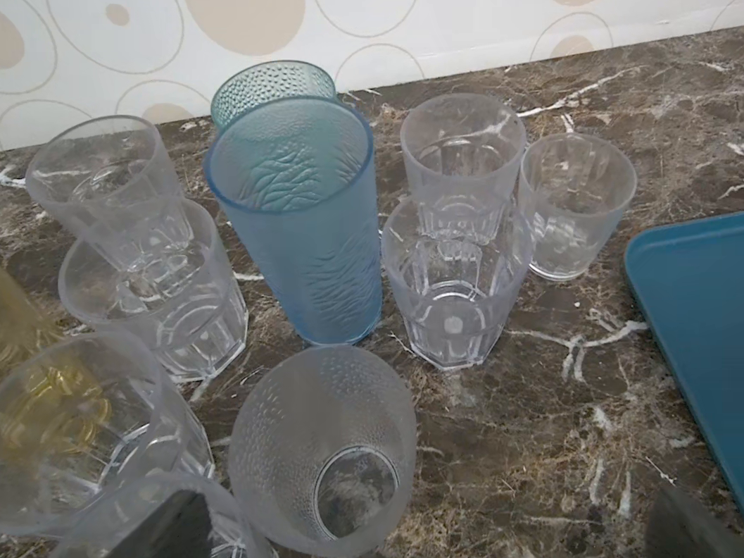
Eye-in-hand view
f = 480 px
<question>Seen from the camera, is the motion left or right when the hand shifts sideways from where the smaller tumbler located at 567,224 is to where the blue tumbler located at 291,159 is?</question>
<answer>left</answer>
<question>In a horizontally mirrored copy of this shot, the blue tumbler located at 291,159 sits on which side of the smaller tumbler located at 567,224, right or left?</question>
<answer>right</answer>
